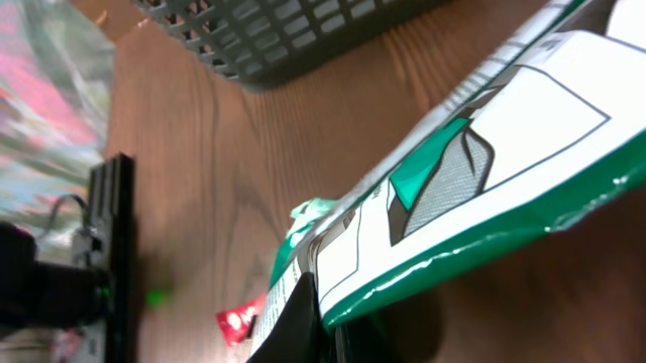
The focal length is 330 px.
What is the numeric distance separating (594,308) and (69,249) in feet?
1.737

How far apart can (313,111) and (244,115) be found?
0.336ft

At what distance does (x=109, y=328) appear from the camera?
343 millimetres

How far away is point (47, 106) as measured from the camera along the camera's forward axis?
70.2 cm

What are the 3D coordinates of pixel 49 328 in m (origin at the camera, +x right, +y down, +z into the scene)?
(-0.263, 0.145, 0.316)

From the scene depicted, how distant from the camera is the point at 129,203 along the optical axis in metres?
0.444

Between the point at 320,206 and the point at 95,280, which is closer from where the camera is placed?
the point at 320,206

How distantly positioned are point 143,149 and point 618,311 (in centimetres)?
55.4

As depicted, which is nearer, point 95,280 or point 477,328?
point 477,328

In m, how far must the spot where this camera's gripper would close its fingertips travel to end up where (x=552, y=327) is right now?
0.218

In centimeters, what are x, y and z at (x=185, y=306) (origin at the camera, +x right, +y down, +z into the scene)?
(-14.3, 13.4, 34.5)

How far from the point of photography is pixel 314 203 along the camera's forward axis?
0.297 metres

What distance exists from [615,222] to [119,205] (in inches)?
20.24

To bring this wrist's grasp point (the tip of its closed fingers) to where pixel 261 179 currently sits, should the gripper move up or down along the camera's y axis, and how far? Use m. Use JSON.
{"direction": "up", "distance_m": 0.035}

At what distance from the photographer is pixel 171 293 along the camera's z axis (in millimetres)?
359

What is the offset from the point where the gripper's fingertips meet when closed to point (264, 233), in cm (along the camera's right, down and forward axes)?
(-5.8, 2.2, 25.1)

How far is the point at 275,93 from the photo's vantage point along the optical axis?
1.412 feet

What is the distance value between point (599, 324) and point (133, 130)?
0.597 metres

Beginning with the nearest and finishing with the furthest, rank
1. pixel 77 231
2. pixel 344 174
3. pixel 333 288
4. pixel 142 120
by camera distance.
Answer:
pixel 333 288
pixel 344 174
pixel 77 231
pixel 142 120

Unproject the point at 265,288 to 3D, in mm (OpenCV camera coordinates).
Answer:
(-53, 106, 319)

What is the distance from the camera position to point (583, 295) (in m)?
0.225

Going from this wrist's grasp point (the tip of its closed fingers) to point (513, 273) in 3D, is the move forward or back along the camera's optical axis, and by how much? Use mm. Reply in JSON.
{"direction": "forward", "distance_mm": 152}

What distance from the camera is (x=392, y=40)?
0.391 metres

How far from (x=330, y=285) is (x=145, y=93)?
0.587m

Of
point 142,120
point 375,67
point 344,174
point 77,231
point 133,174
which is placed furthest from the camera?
point 142,120

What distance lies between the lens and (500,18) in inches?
13.62

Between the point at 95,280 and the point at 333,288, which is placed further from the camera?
the point at 95,280
